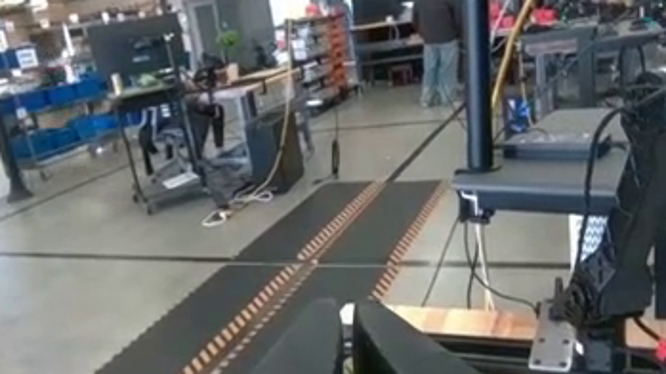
the surface at x=258, y=98 distance to camera = 17.7 ft
closer to camera (the surface at x=54, y=111 vs the surface at x=224, y=249) = The surface at x=224, y=249
nearer the camera, the surface at x=348, y=233 or the surface at x=86, y=163 = The surface at x=348, y=233
the surface at x=25, y=113 depth from viewpoint = 18.8 ft
the surface at x=73, y=306 distance from viewpoint = 11.3 ft
